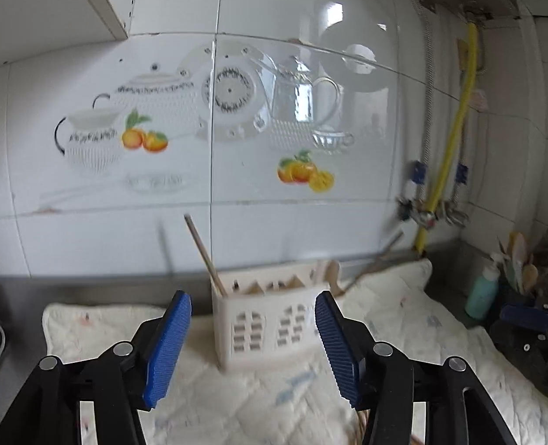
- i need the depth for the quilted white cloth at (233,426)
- 0.260 m
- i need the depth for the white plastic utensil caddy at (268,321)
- 0.330 m
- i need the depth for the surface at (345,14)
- 0.345 m
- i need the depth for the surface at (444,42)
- 0.421 m
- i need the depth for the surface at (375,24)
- 0.366 m
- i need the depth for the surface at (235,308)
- 0.308 m
